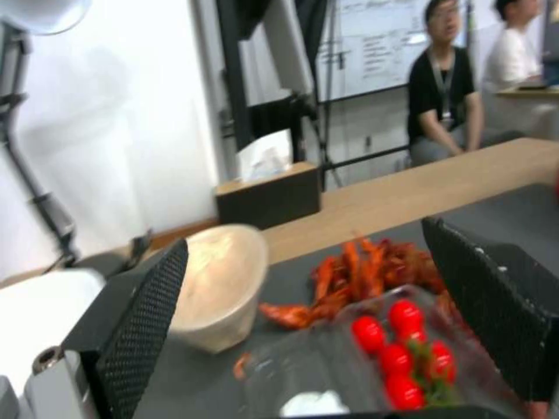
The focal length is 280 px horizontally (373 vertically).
real distance the spot at pixel <435, 315> to the beige paper bowl at <218, 285> = 10.7 inches
the beige paper bowl at <218, 285> z distance from camera = 16.0 inches
camera depth of the spot at pixel <287, 58> = 49.2 inches
